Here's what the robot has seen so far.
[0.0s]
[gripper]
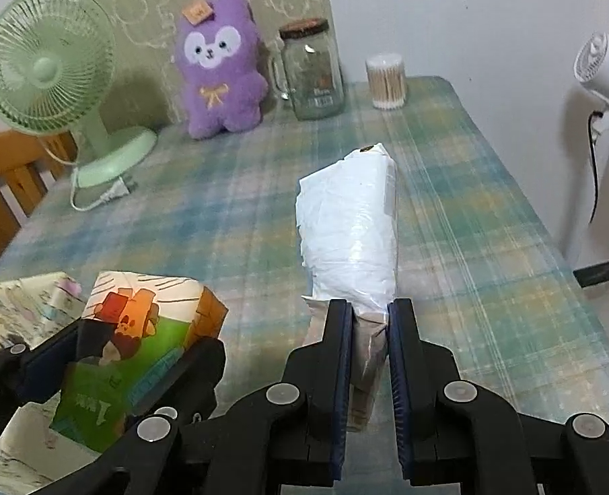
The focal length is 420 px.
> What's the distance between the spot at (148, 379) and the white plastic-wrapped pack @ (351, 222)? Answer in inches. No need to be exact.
about 3 inches
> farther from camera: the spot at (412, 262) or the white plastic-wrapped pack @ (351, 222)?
the spot at (412, 262)
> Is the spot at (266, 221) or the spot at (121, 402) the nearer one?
the spot at (121, 402)
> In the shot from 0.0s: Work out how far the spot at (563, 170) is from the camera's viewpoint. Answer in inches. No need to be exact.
about 30 inches
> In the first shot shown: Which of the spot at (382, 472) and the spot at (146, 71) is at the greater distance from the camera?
the spot at (146, 71)
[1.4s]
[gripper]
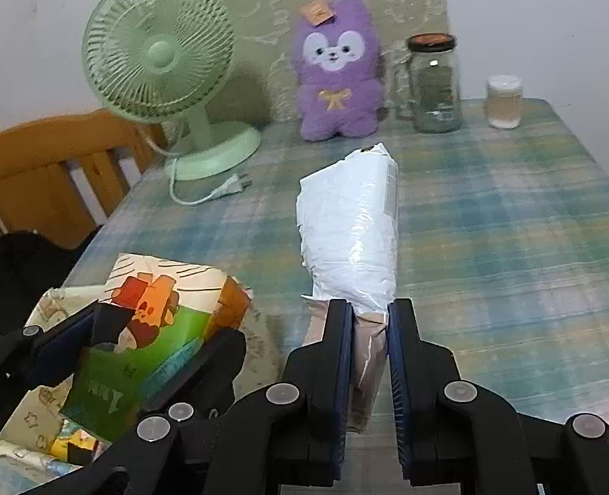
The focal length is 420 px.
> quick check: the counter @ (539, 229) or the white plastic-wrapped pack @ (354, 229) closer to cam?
the white plastic-wrapped pack
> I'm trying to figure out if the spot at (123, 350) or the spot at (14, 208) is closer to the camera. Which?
the spot at (123, 350)
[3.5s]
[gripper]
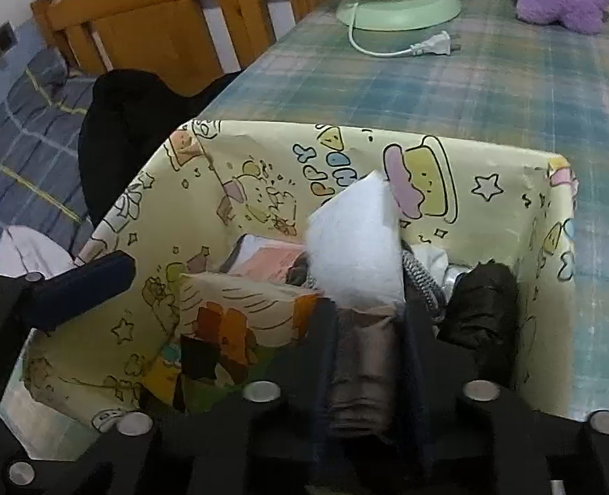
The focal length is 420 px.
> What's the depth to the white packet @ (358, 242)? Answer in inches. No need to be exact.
about 6 inches
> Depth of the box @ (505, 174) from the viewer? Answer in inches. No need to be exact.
about 6 inches
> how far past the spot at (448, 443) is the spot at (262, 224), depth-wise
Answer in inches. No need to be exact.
about 7 inches
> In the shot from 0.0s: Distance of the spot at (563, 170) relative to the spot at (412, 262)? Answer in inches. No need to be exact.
about 26 inches
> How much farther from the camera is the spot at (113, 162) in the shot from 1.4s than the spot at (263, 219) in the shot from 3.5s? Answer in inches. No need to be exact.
23 inches
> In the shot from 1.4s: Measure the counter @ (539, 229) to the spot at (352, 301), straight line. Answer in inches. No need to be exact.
about 13 inches
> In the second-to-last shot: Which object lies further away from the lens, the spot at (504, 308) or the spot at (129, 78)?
the spot at (129, 78)
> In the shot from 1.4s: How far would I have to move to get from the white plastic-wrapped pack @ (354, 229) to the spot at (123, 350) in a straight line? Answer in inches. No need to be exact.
about 3 inches
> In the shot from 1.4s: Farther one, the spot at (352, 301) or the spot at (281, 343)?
the spot at (281, 343)
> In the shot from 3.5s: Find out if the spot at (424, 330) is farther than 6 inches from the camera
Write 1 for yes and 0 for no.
0
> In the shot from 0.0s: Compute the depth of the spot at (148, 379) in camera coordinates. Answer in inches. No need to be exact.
about 5 inches
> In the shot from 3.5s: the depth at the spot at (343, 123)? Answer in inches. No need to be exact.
about 14 inches
